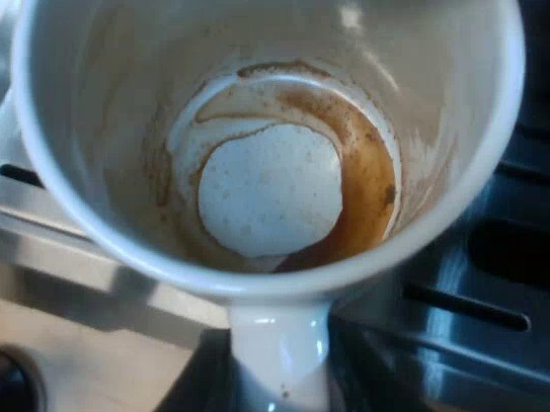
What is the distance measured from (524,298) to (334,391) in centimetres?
10.8

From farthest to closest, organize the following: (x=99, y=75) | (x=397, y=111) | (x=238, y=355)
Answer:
(x=397, y=111) → (x=99, y=75) → (x=238, y=355)

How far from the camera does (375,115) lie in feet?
0.522

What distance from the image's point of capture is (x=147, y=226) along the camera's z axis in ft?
0.473

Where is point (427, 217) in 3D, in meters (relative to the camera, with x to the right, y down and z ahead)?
(0.024, 0.002, 0.096)

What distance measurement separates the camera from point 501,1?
108mm

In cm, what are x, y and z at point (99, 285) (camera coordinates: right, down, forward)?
(-5.7, 2.6, 20.2)

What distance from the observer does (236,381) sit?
100 mm

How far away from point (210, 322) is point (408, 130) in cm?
8.8

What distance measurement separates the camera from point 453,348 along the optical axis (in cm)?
18.2

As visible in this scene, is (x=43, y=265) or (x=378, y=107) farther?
(x=43, y=265)

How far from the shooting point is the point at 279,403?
9.9cm

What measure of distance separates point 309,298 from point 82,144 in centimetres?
5.6

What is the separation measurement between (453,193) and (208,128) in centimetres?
8.2

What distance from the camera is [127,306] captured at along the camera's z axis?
20.2cm

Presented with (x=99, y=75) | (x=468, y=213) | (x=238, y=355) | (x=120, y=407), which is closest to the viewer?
(x=238, y=355)

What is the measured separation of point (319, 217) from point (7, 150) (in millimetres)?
122

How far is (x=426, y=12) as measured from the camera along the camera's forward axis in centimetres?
12.9

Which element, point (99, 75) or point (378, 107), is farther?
point (378, 107)

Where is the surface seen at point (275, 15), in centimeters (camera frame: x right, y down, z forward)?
(0.0, -4.4, 14.6)

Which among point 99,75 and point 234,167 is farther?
point 234,167

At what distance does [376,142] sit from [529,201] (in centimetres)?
6.8

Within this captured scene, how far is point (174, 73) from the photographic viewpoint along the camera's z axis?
15.0cm
